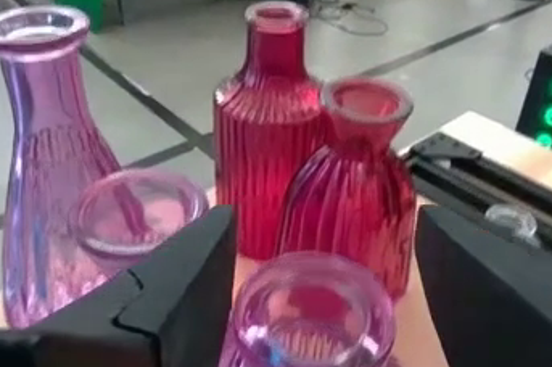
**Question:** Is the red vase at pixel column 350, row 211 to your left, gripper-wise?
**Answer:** no

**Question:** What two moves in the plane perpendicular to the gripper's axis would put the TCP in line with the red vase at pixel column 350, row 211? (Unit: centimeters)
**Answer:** right 1.6 cm; down 4.7 cm

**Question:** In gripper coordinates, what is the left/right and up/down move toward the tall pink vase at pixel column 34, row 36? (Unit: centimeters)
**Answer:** left 8.8 cm; up 3.0 cm

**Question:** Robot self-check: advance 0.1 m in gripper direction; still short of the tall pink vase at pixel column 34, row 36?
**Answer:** no

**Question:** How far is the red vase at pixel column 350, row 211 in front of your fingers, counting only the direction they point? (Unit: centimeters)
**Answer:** approx. 9.6 cm

